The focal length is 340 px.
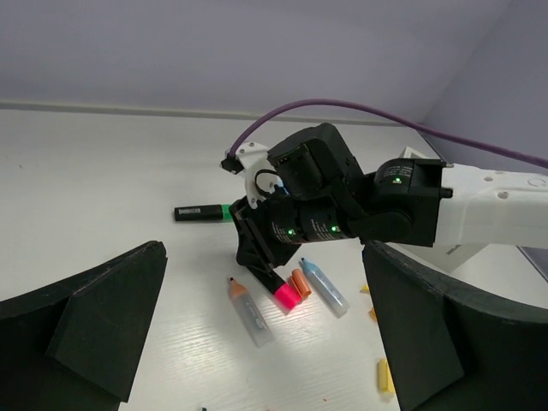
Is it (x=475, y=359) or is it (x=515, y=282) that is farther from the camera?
(x=515, y=282)

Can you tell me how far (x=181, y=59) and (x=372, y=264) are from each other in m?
0.614

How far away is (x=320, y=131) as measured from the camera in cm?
30.4

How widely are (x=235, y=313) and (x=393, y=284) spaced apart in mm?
356

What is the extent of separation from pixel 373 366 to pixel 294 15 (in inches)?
24.26

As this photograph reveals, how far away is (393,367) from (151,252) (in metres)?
0.101

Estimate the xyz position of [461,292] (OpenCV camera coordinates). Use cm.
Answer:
(4.8, 2.1, 8.6)

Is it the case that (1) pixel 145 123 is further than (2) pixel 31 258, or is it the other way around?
(1) pixel 145 123

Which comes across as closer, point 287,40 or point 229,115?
point 287,40

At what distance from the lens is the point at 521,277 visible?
0.668 m

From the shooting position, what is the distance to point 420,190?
0.280m

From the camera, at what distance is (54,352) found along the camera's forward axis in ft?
0.256

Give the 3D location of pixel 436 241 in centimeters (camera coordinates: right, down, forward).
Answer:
(13.8, 2.7, 28.7)

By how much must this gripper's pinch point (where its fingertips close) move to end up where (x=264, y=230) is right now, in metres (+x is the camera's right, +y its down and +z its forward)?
(-0.008, 0.007, 0.240)

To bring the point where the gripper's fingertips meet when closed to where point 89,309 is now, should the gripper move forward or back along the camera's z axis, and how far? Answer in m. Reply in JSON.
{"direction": "back", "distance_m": 0.057}

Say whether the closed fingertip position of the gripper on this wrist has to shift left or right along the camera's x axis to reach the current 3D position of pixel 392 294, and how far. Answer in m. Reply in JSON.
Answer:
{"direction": "right", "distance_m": 0.046}

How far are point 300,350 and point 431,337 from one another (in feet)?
1.243

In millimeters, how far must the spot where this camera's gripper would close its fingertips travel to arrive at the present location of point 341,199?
171

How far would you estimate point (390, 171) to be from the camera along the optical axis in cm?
31.2

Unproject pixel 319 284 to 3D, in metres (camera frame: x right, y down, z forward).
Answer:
(0.065, 0.111, 0.501)

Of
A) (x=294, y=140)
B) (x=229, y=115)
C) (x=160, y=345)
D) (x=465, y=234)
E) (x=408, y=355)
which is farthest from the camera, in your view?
(x=229, y=115)

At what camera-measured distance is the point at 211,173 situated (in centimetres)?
59.4

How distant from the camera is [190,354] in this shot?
391mm

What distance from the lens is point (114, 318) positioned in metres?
0.106

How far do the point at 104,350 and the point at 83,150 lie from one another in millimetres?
527

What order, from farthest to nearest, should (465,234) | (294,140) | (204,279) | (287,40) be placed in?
(287,40) → (204,279) → (294,140) → (465,234)

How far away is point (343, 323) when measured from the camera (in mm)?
480
